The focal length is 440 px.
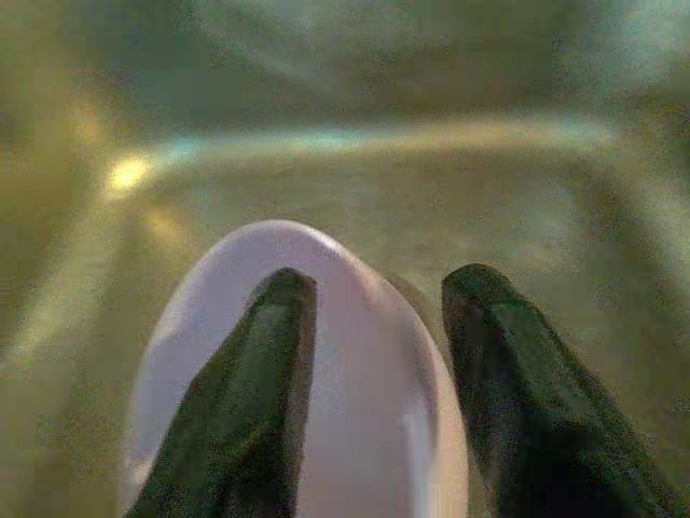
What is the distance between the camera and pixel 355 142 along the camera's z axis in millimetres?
274

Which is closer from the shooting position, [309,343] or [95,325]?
[309,343]

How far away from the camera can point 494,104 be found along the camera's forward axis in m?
0.254

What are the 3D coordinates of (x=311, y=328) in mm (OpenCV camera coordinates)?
(-7, 15, 86)

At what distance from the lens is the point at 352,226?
0.863ft

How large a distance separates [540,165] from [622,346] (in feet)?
0.375

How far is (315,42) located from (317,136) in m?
0.058

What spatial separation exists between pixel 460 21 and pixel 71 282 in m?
0.249

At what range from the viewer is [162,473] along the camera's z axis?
5.5cm

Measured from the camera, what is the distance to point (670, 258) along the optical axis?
0.227 metres

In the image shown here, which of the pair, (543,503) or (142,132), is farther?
(142,132)

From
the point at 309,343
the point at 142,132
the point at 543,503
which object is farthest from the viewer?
the point at 142,132

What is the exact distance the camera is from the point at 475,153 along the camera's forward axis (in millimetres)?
271

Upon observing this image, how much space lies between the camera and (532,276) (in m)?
0.244

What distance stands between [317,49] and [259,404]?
21.7cm

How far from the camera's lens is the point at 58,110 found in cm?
23.6

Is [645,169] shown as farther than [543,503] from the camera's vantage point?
Yes

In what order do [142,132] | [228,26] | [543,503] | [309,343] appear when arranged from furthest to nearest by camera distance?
1. [142,132]
2. [228,26]
3. [309,343]
4. [543,503]

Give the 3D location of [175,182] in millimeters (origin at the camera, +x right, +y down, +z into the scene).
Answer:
(-107, -45, 272)

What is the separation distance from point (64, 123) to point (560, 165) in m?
0.291

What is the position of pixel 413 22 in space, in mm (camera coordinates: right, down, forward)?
(35, -118, 219)

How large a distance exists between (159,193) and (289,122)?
93mm

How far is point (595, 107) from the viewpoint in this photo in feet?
0.804
